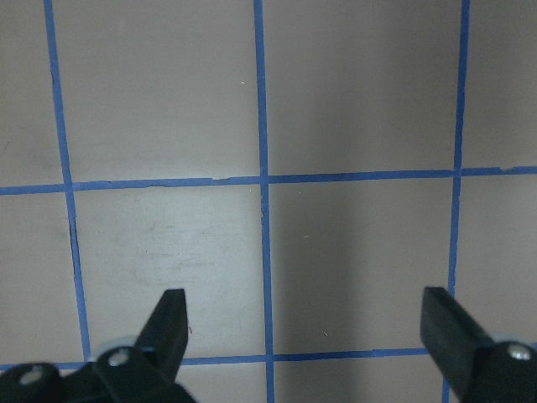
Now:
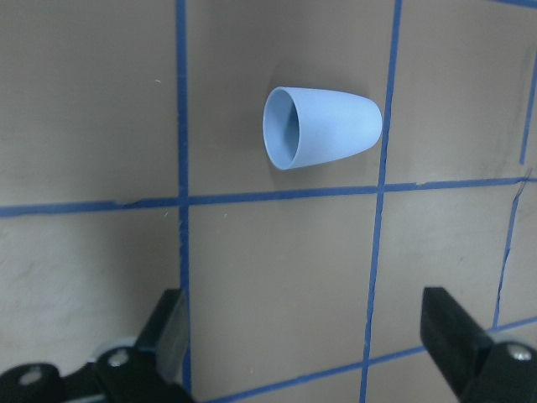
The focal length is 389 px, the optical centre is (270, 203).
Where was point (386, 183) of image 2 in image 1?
[463, 167]
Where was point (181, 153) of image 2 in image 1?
[262, 140]
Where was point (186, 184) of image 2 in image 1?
[266, 164]
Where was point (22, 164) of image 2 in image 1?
[150, 150]
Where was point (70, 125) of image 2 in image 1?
[181, 121]
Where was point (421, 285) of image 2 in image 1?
[512, 277]
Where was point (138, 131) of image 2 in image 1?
[229, 123]
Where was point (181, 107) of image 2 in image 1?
[263, 103]
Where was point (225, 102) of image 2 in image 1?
[299, 97]
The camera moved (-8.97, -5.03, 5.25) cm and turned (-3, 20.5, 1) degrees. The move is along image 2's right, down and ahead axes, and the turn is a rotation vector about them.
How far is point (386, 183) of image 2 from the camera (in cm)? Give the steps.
Match in image 1: (463, 167)
Lens distortion: small
Corrected for the turn = (463, 167) rotated by (3, -20.5, -1) degrees = (310, 149)
Shift in x = 310 − 386 = -76 px
Pixels from centre = 310 − 270 = 40 px
Depth = (focal length × move right − pixels from centre × move ahead) / shift = (389 × (-8.97) − 40 × 5.25) / (-76) = (-3489.33 − 210) / (-76) = -3699.33 / (-76) = 48.7 cm
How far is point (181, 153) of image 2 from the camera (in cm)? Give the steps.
Match in image 1: (262, 140)
Lens distortion: small
Corrected for the turn = (262, 140) rotated by (3, -20.5, -1) degrees = (113, 114)
Shift in x = 113 − 181 = -68 px
Pixels from centre = 113 − 270 = -157 px
Depth = (focal length × move right − pixels from centre × move ahead) / shift = (389 × (-8.97) − (-157) × 5.25) / (-68) = (-3489.33 − (-824.25)) / (-68) = -2665.08 / (-68) = 39.2 cm
